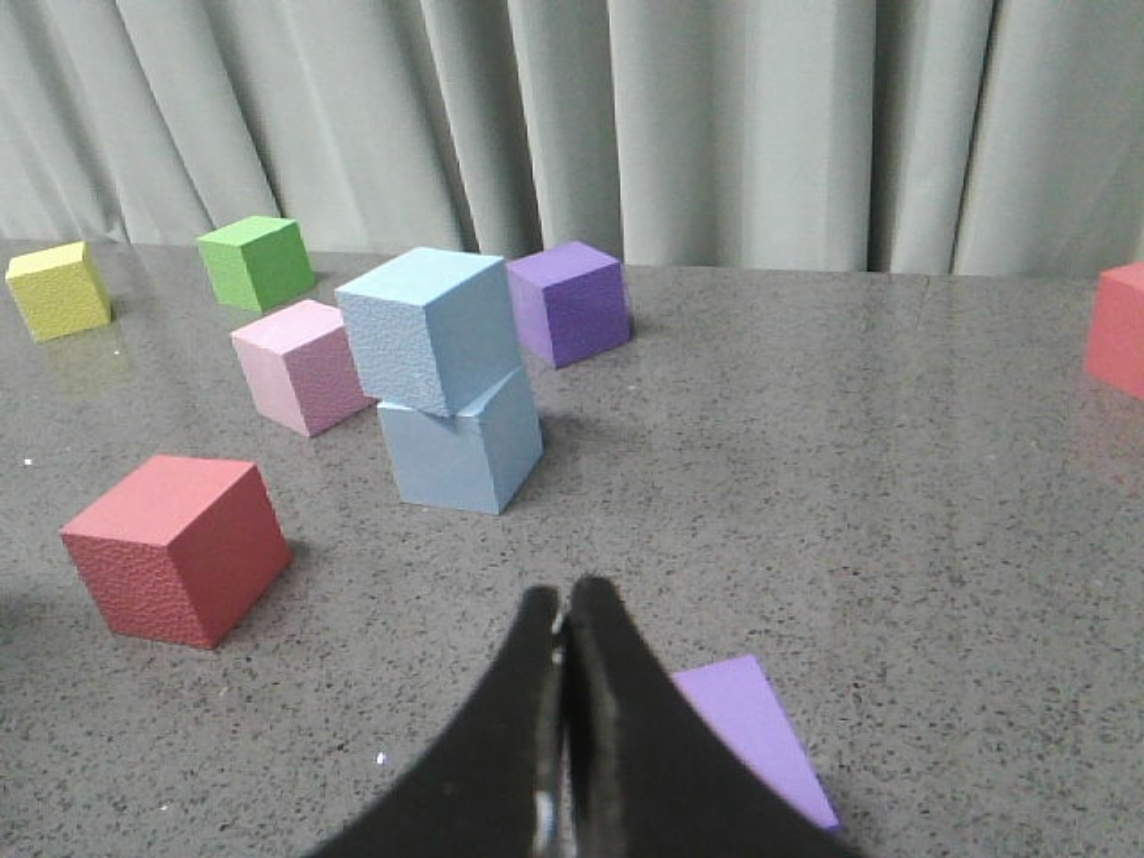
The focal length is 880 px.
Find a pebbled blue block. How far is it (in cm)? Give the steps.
Location: (471, 460)
Edge pixels: (393, 469), (538, 432)
Span in pixels = sqrt((538 - 393)^2 + (469 - 432)^2) = 150 px
Real span ≈ 8.1 cm
Distance from the camera = focal length * real span / span in pixels = 880 * 8.1 / 150 = 47.5 cm
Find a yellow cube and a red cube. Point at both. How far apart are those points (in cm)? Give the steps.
Yellow cube: at (58, 286), depth ≈ 74.5 cm
Red cube: at (1114, 358), depth ≈ 47.6 cm
Offset in the image plane ≈ 72.4 cm
Depth offset = 74.5 - 47.6 = 26.9 cm
Total distance = sqrt(offset in the image plane^2 + depth offset^2) = sqrt(72.4^2 + 26.9^2) = 77.2 cm
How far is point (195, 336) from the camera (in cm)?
71.3
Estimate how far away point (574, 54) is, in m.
0.702
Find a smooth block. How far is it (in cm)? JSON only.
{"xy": [181, 546], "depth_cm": 37.4}
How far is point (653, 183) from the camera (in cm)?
69.7
